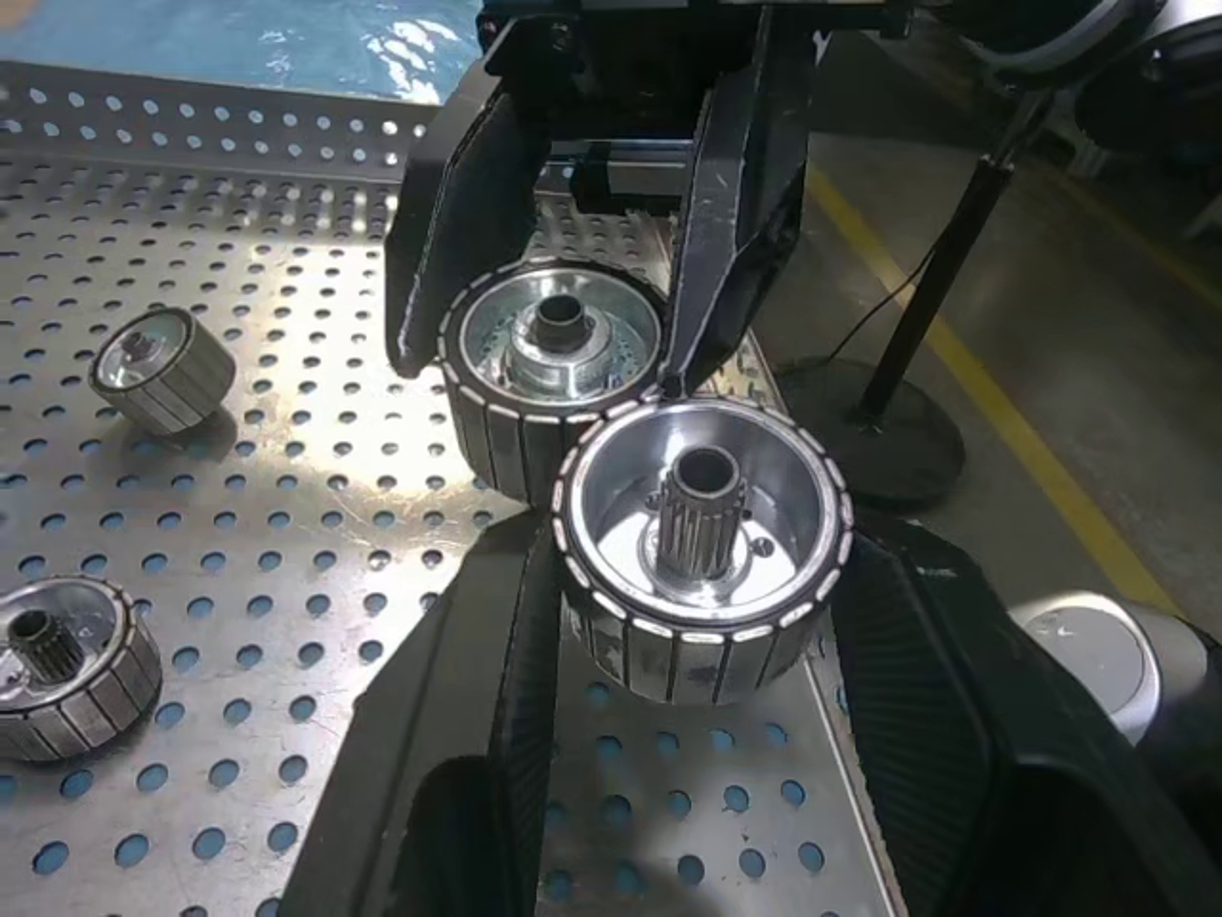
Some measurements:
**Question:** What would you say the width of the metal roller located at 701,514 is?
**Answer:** 1.4 inches

